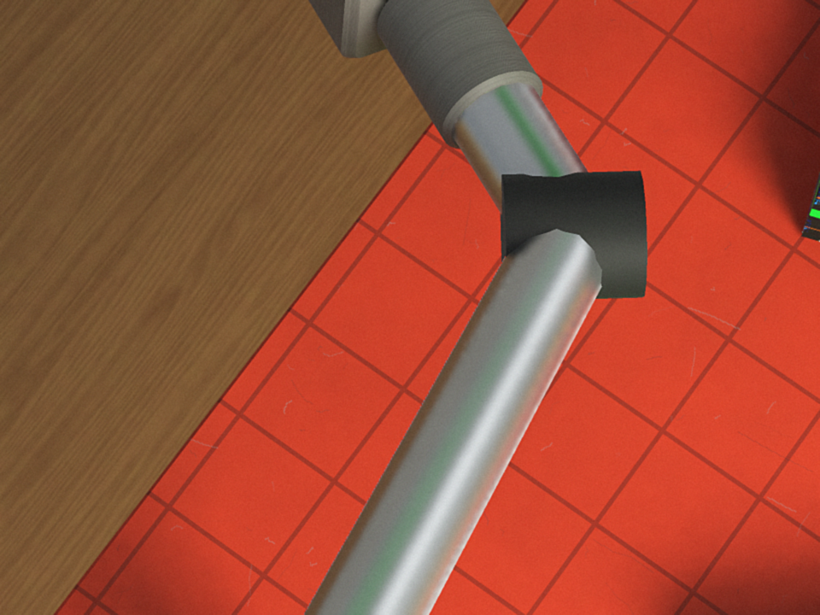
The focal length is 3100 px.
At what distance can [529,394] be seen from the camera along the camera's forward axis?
4.055ft

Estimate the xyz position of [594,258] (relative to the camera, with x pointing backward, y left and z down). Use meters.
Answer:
(-1.286, -0.077, -0.020)

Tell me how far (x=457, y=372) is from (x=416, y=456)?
1.88 inches

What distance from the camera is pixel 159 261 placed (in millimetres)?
2402

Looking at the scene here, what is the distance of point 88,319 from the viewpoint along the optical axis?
7.838 ft

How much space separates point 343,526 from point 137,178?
905mm

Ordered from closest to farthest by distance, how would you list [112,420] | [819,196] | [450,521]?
1. [450,521]
2. [819,196]
3. [112,420]

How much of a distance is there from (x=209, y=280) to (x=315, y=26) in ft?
0.741

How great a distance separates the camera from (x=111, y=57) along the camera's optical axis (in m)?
2.450

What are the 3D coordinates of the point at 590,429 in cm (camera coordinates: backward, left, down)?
(-157.3, -9.2, 6.2)

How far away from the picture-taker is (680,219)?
1.605 m

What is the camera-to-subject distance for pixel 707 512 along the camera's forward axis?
1.561 meters

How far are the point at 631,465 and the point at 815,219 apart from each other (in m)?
0.156

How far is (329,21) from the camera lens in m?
1.386

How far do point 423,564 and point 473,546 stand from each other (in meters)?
0.391

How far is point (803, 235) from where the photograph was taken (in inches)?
62.96

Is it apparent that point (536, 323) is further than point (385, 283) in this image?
No

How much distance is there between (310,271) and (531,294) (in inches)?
45.21

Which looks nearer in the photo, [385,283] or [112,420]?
[385,283]

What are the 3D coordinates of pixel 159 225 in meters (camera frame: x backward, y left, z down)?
(-2.410, 0.195, -0.064)

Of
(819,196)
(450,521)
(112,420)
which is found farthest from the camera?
(112,420)

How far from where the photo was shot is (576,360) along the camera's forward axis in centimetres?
158.4

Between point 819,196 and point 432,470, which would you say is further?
point 819,196
